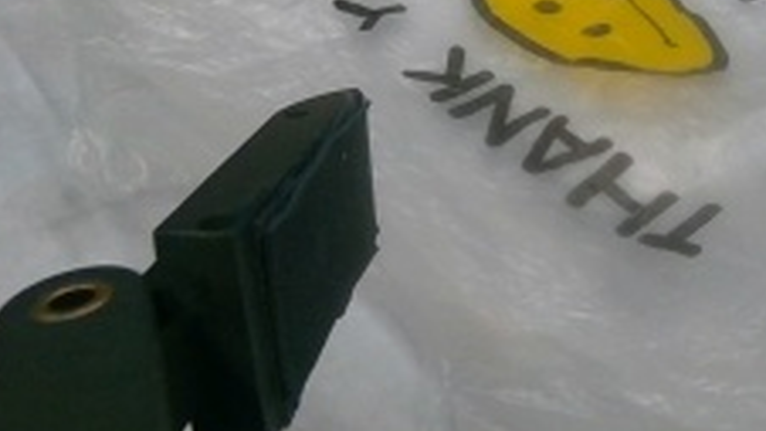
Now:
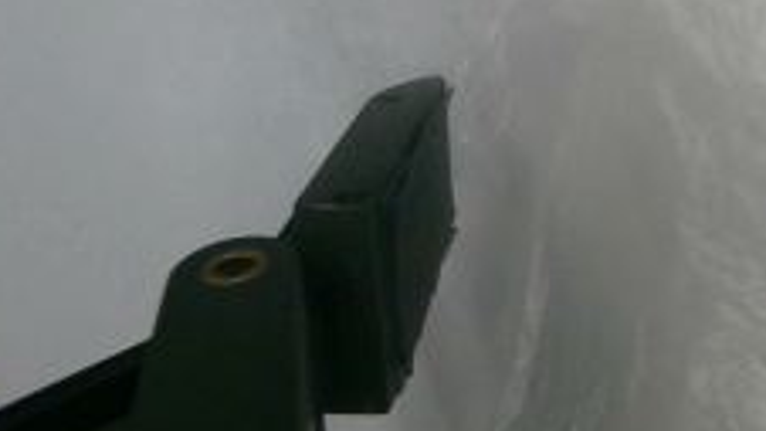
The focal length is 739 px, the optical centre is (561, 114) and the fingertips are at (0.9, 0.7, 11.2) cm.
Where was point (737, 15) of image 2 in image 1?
[202, 48]
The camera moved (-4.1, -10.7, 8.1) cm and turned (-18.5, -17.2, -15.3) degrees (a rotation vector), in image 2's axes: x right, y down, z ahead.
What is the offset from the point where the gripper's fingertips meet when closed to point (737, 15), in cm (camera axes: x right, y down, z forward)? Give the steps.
In image 1: (202, 48)
Lens distortion: small
With the camera's turn undone = (202, 48) rotated by (18.5, 17.2, 15.3) degrees = (487, -257)
Parallax in y = -257 - 15 = -272 px
Pixels from centre = -257 - 114 = -371 px
Depth = (focal length × move down - pixels from centre × move ahead) / parallax = (739 × (-10.7) - (-371) × 8.1) / (-272) = (-7907.3 - (-3005.1)) / (-272) = -4902.2 / (-272) = 18.0 cm
Right of the camera = (x - centre x) × depth / focal length = (737 - 561) × 18.0 / 739 = 4.3 cm
Down from the camera = (y - centre y) × depth / focal length = (15 - 114) × 18.0 / 739 = -2.4 cm
From the fingertips = (right, down, depth) - fingertips = (4.3, -2.4, 18.0) - (0.9, 0.7, 11.2) = (3.4, -3.1, 6.8) cm
Would closing now pinch that exact spot? no
